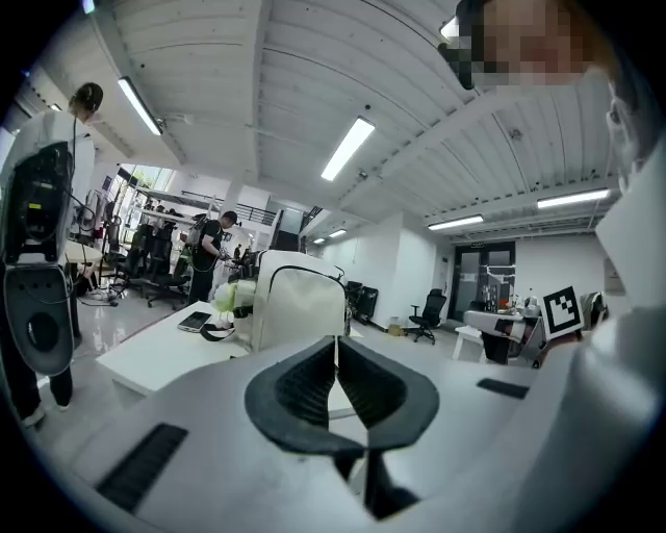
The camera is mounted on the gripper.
Q: the depth at the spot at pixel (462, 305)? [centimeters] Leave out the unit.
A: 378
Q: How much distance separates the camera from the spot at pixel (435, 310)? [centimeters] Leave out the unit.
A: 294
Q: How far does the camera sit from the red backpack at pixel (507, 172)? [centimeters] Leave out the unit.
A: not in frame
Q: Is the spot at pixel (414, 285) further back in the scene than the backpack at pixel (298, 307)? Yes or no?
A: yes
